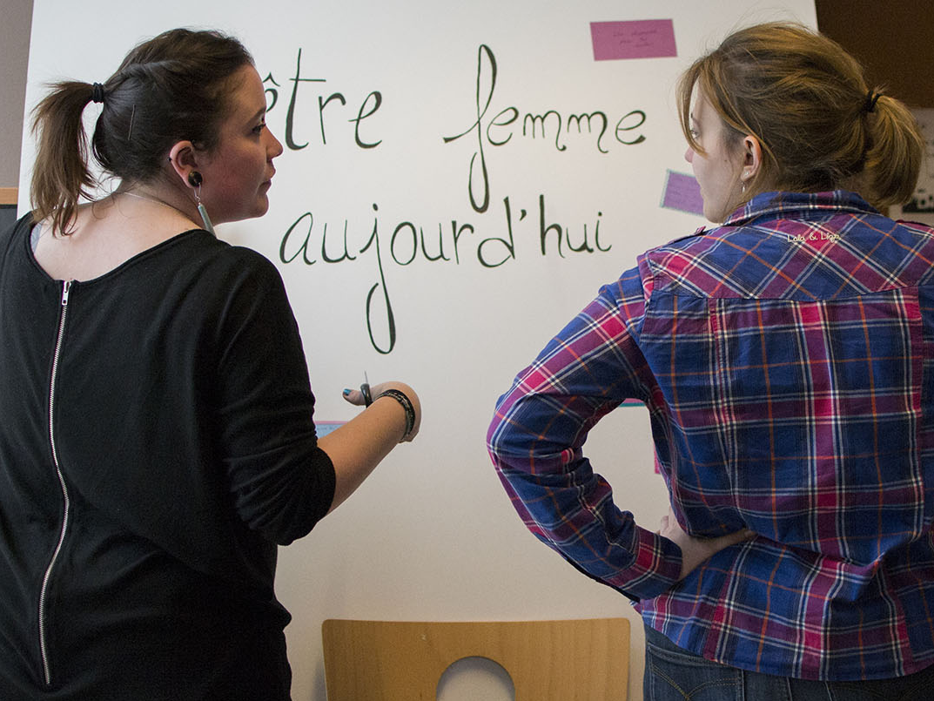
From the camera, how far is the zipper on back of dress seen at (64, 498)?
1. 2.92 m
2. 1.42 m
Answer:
2. 1.42 m
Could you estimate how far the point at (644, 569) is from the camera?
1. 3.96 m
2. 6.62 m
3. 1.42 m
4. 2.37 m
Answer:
3. 1.42 m
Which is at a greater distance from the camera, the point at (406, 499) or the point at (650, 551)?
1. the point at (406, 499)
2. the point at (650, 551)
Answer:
1. the point at (406, 499)
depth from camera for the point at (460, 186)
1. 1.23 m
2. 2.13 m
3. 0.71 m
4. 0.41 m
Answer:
2. 2.13 m
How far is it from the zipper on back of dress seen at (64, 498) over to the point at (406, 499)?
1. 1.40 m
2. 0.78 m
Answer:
2. 0.78 m
